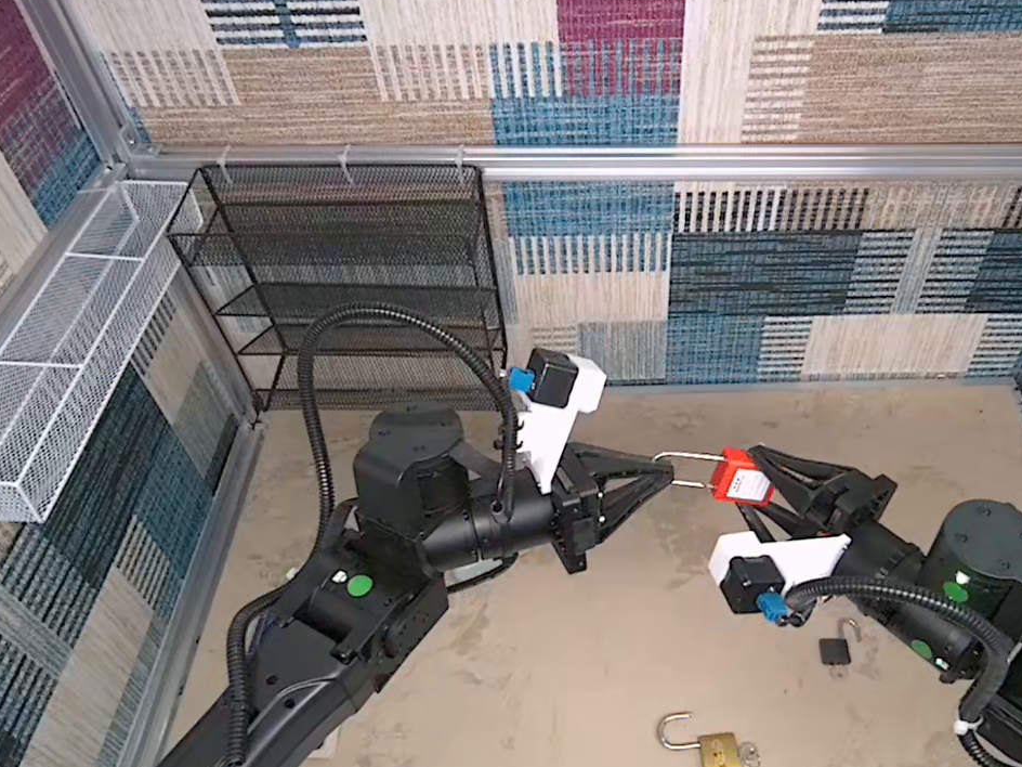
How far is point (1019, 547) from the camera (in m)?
0.477
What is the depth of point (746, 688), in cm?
93.0
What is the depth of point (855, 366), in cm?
126.9
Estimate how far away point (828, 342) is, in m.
1.235
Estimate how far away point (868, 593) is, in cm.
55.9
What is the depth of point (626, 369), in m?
1.257
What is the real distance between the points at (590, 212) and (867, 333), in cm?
45.8
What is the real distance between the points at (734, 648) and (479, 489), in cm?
48.4
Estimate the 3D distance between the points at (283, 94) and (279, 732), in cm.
75.1
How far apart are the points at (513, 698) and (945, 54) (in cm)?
86.3
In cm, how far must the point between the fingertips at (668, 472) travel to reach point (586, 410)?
10.2
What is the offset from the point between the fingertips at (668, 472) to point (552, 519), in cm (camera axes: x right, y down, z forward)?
-8.5, 3.3, -5.1
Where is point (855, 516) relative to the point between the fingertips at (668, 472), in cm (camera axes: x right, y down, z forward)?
12.3, 2.9, -6.7
